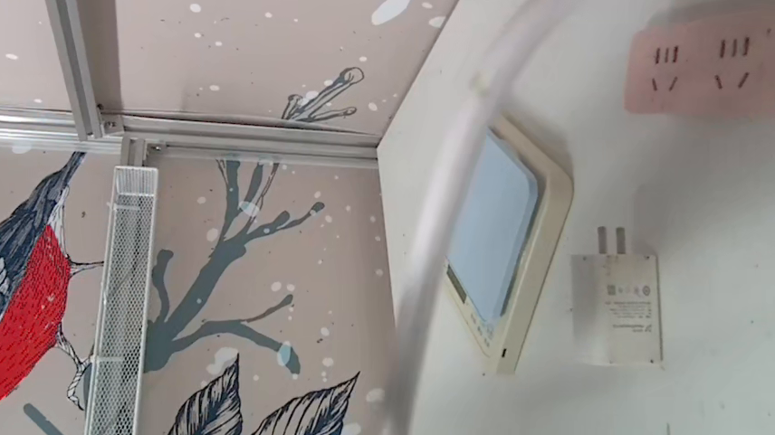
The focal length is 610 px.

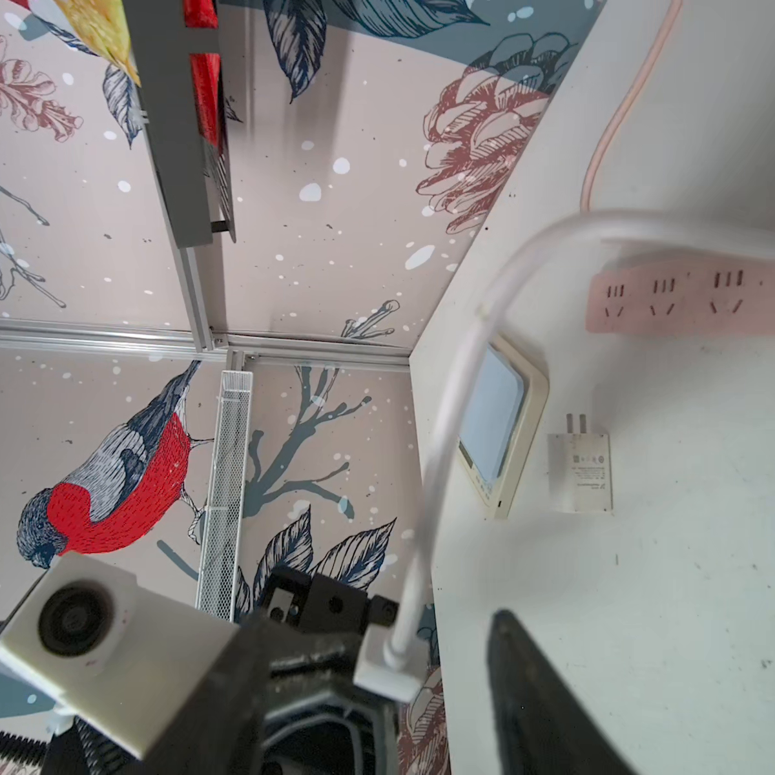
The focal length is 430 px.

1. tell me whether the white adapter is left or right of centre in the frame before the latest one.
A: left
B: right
B
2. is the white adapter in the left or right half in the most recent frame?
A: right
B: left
A
